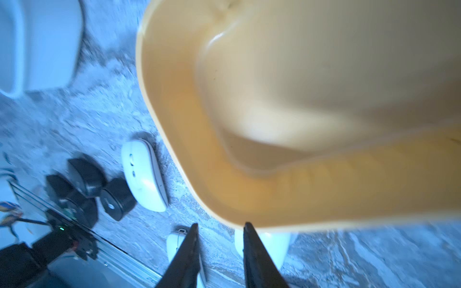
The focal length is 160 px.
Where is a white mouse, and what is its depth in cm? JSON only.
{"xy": [143, 176], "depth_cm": 22.1}
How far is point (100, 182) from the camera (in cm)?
28.1
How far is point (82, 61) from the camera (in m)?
0.219
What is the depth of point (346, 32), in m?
0.117
